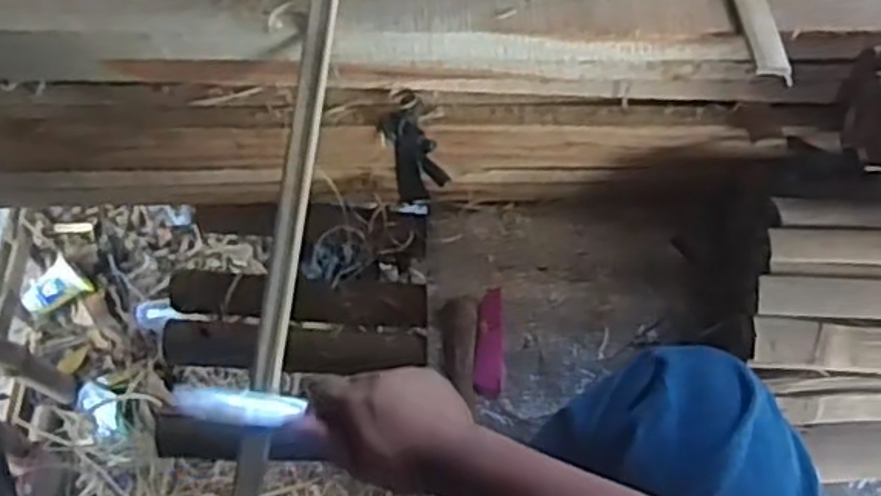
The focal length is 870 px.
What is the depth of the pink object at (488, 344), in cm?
76.3
